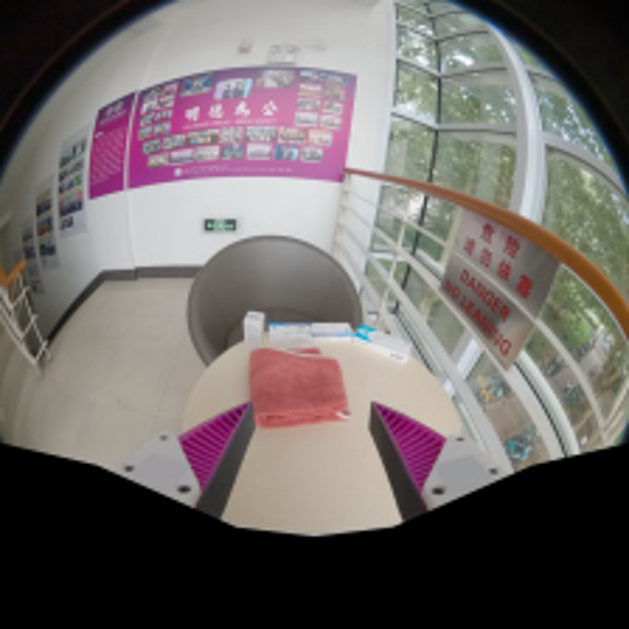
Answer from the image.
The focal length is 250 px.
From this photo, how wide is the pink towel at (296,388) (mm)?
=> 178
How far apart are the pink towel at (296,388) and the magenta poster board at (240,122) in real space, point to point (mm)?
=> 2236
